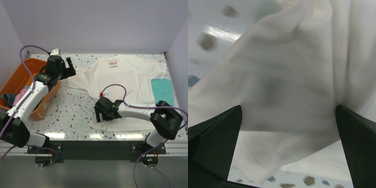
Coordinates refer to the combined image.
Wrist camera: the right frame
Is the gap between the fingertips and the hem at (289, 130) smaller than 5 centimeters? Yes
